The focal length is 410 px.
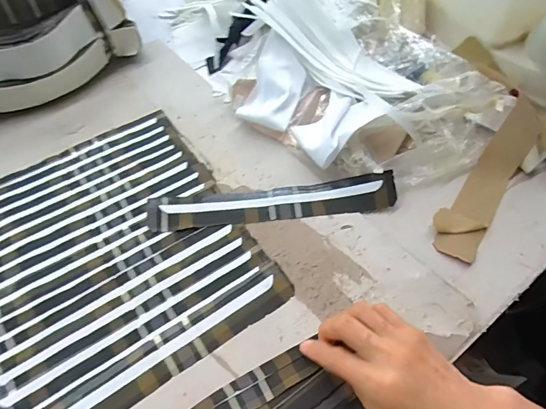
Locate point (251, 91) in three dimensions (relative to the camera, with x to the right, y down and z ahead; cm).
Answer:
(-2.7, -14.1, 51.4)

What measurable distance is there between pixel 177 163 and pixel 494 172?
361mm

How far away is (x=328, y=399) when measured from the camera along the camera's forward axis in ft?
1.083

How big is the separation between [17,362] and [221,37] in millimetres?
444

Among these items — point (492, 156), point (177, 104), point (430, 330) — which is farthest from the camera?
point (177, 104)

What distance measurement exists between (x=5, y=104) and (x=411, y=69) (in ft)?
1.648

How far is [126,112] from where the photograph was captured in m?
0.518

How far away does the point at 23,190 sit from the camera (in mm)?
452

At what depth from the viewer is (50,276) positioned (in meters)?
0.395

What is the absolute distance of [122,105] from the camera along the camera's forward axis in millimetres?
523

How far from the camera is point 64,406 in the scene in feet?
1.082

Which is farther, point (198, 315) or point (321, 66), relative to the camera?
point (321, 66)

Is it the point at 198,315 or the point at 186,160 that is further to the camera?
the point at 186,160

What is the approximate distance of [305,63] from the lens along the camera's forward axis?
20.94 inches

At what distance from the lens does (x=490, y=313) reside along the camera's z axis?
376 millimetres

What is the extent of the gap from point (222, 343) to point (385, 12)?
0.482m

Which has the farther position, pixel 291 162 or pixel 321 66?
pixel 321 66

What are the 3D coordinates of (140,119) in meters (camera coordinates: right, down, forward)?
(-0.166, -0.107, 0.518)

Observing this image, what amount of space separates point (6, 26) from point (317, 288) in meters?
0.455

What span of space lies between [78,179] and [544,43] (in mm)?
580

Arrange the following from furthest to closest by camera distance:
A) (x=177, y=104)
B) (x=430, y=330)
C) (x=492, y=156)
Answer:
(x=177, y=104) > (x=492, y=156) > (x=430, y=330)

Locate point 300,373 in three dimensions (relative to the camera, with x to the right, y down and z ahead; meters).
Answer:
(0.023, 0.141, 0.345)

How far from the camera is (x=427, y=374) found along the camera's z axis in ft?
0.955
